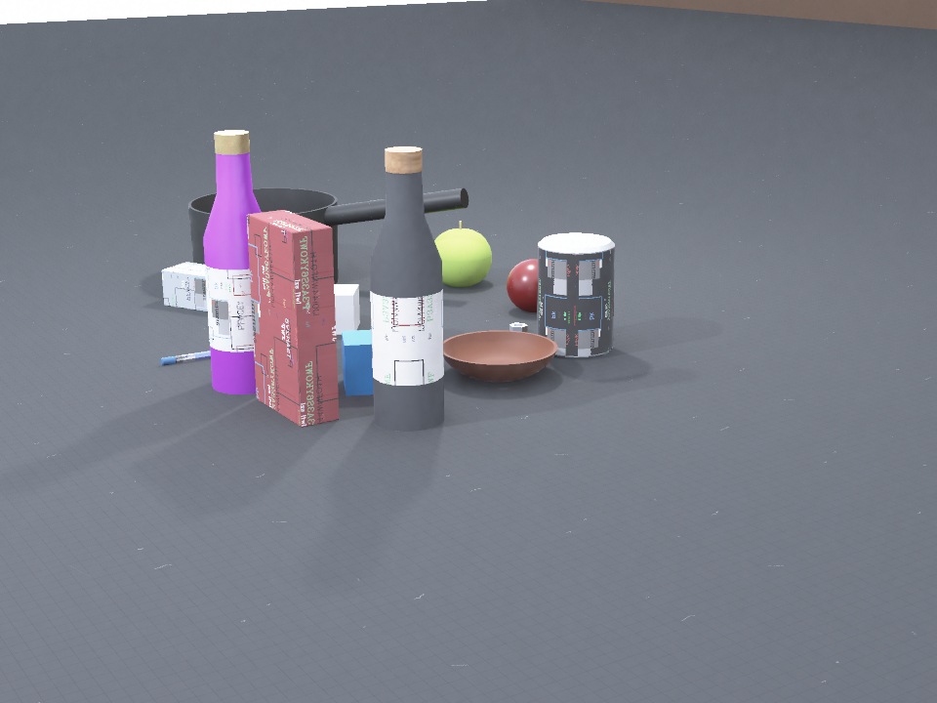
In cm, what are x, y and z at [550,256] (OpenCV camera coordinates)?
(7.8, -9.0, 139.3)

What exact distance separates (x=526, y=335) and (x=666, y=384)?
0.487ft

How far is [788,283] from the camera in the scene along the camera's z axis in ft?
5.545

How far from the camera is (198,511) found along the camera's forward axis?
1071 mm

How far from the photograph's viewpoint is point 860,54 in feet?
13.741

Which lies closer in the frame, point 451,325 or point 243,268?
point 243,268

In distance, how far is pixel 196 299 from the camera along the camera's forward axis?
159.7 centimetres

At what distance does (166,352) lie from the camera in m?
1.450

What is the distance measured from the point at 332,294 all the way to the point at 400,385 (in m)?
0.095

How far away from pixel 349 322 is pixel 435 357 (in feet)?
0.967

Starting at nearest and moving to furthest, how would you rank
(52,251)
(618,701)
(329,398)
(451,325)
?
(618,701) < (329,398) < (451,325) < (52,251)

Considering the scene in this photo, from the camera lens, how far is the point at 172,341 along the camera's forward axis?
1.489m

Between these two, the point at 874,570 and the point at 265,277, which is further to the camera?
the point at 265,277

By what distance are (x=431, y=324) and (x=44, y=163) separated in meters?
1.521

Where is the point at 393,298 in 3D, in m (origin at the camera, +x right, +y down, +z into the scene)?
(-0.061, -0.043, 1.196)

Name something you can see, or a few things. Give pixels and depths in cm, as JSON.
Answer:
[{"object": "box", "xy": [294, 315], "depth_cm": 121.4}, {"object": "bowl", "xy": [499, 352], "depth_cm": 141.0}]

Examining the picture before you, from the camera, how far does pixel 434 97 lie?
3347 millimetres

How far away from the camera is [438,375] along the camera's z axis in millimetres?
1230
